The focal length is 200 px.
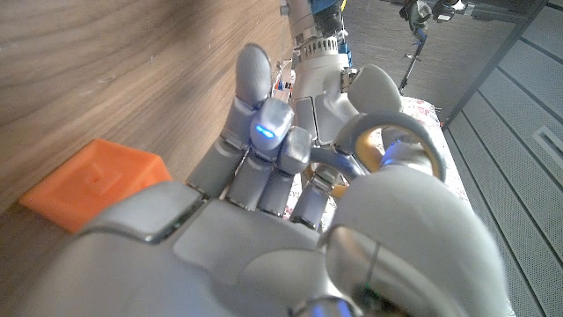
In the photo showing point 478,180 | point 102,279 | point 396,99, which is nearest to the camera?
point 102,279

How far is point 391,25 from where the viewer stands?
1592 millimetres

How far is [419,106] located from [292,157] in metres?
1.33

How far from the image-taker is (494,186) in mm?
1446

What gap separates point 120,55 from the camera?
15.4 centimetres

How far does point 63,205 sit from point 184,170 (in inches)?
5.92

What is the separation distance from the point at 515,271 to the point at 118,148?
1984 millimetres

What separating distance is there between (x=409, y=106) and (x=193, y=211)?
1343mm

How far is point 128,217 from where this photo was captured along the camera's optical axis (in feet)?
0.20

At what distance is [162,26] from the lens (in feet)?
0.61

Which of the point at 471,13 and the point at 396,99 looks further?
the point at 471,13

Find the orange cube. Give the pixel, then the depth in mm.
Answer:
(92, 184), 128 mm

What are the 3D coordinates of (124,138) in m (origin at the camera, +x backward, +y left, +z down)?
(-0.172, 0.142, -0.022)

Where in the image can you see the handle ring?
(379, 123)

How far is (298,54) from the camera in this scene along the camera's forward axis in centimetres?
22.8

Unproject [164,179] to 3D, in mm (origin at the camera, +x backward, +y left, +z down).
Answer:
(-157, 97, 10)

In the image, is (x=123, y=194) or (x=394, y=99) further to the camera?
(x=394, y=99)

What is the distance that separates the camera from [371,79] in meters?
0.19

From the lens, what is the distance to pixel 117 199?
0.407 ft
